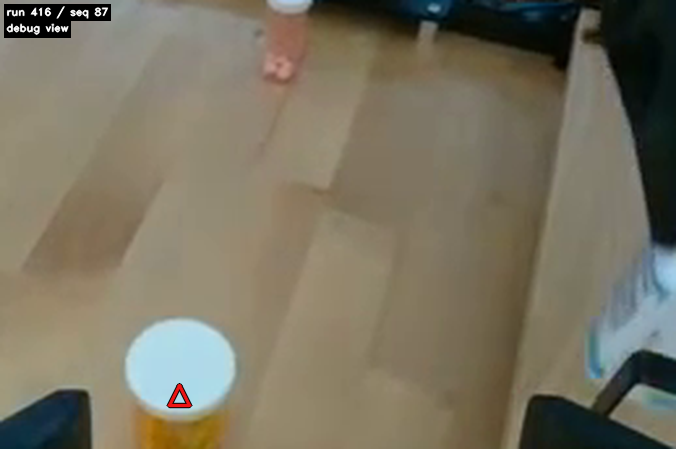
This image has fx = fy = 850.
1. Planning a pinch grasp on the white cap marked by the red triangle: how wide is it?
4.4 centimeters
